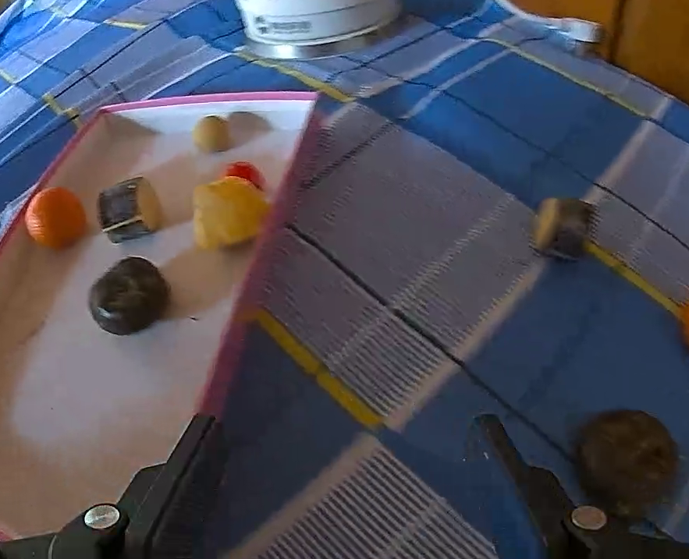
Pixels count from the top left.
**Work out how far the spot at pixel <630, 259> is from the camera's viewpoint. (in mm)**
240 mm

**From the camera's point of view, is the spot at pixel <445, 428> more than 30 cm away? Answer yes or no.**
no

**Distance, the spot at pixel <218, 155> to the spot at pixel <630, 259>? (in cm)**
27 cm

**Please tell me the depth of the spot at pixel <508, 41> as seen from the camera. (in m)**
0.38 m

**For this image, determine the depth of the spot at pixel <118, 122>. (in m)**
0.34 m

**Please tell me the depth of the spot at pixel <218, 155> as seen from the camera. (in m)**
0.31 m

